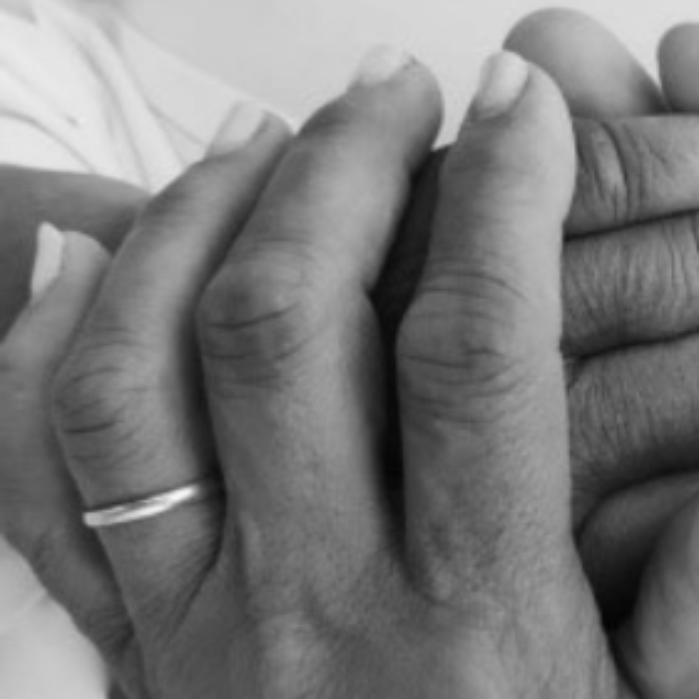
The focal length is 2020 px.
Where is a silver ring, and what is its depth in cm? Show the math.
Position in the image: (152, 506)
Endpoints: (83, 521), (220, 486)
Apparent span = √((220 - 83)² + (521 - 486)²) = 141 px
Physical span ≈ 1.9 cm
Depth = focal length × physical span / apparent span = 2020 × 1.9 / 141 = 27.2 cm
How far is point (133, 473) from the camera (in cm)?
27.1
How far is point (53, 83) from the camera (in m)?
0.39
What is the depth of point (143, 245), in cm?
28.2
